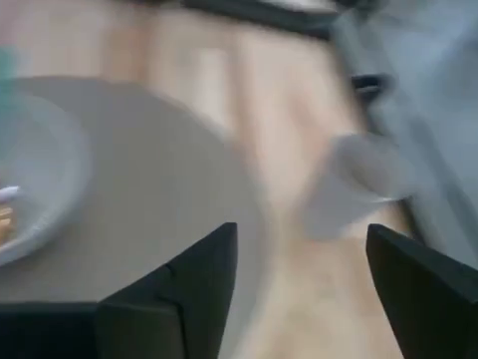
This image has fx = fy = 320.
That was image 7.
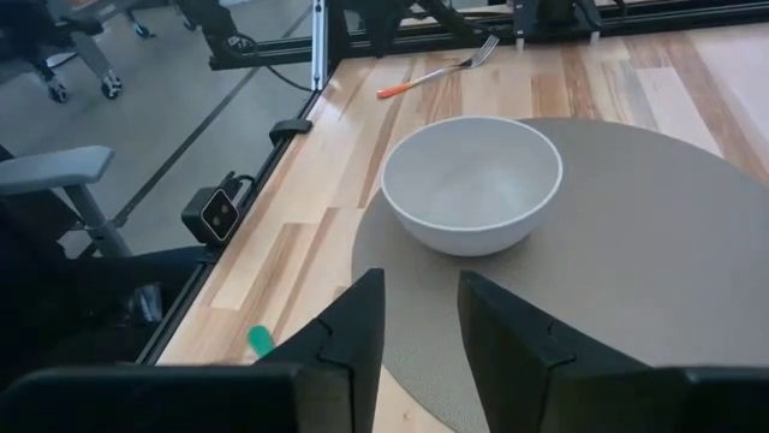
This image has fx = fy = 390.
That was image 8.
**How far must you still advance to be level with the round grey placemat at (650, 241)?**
20.6 centimeters more.

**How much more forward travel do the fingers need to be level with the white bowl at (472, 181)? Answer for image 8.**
30.8 centimeters or so.

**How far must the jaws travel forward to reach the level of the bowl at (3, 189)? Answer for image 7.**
I'd say 17.1 centimeters.

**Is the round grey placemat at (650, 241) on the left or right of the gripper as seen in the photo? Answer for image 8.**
Confirmed: right.

